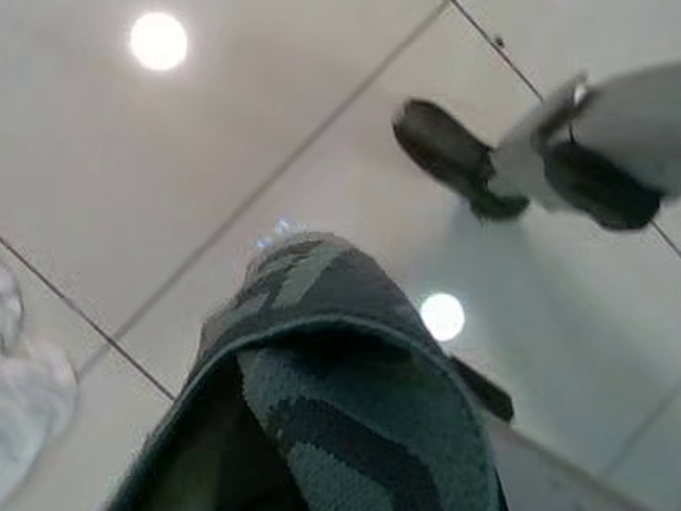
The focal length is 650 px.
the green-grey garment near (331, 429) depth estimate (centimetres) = 8
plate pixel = not in frame
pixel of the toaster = not found
